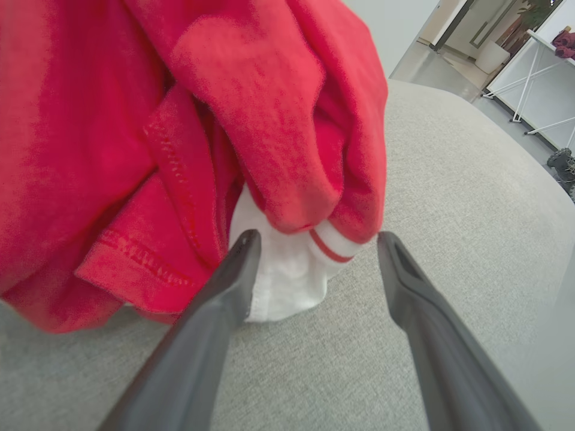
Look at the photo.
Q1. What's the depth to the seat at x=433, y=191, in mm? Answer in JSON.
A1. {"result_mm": 331}

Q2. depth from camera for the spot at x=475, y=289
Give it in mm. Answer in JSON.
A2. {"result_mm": 258}

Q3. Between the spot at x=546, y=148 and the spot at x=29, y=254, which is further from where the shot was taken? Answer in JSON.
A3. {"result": "spot at x=546, y=148"}

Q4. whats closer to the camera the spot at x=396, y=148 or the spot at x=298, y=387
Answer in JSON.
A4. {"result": "spot at x=298, y=387"}

